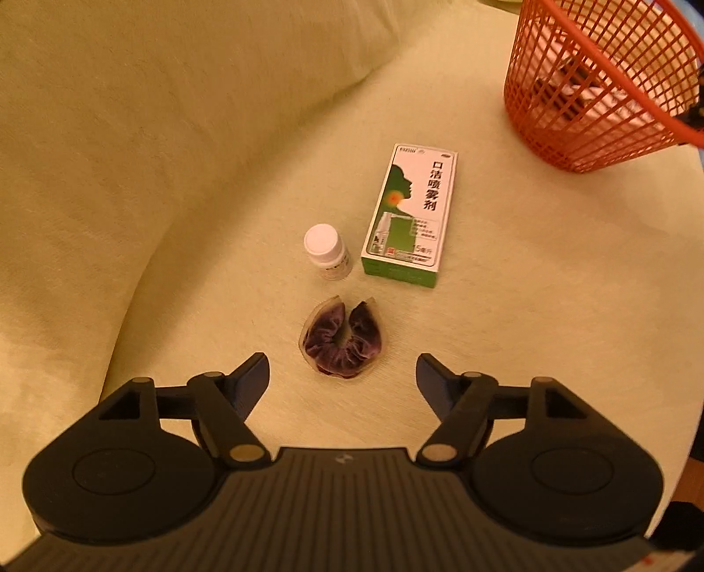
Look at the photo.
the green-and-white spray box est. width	2.0 inches
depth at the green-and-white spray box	8.6 inches
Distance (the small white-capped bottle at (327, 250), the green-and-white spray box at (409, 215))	2.5 inches
